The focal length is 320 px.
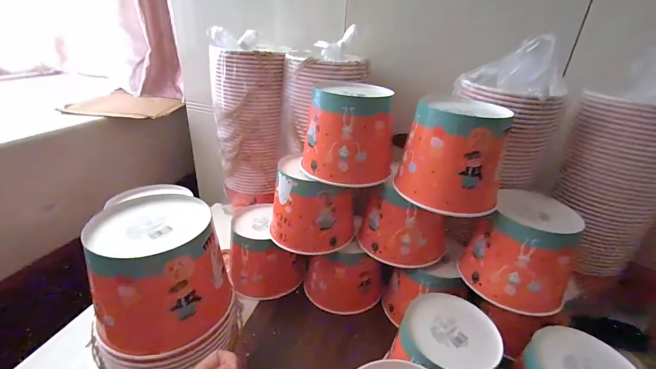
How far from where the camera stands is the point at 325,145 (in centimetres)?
49.3

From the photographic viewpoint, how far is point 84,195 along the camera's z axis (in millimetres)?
852

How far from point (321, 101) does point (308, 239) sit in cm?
24.4

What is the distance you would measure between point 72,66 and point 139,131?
0.91 meters

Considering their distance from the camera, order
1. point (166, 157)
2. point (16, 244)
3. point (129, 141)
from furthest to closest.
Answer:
point (166, 157) > point (129, 141) > point (16, 244)

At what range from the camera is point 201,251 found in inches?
15.25

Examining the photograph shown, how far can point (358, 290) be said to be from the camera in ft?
2.06

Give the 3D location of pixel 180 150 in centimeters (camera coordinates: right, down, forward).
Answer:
(-48.3, -11.1, 106.2)

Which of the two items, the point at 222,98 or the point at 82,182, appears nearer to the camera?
the point at 222,98

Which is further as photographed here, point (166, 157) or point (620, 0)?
point (166, 157)

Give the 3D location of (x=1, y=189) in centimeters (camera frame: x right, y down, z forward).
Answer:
(-66.5, 1.1, 67.8)

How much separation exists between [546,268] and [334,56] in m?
0.51

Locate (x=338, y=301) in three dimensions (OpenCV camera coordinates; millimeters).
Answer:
(22, 235, 635)

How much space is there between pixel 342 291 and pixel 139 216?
38.6cm

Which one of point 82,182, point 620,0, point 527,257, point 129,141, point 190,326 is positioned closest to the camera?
point 190,326

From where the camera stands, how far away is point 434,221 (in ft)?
1.70

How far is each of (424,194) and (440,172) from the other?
0.04 m

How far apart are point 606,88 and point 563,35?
5.31 inches

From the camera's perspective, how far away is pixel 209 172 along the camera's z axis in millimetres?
1100

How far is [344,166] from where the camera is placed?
1.640 feet

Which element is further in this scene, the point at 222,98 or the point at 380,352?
the point at 222,98

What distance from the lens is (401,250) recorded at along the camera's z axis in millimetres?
543

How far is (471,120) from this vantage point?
41.5 centimetres
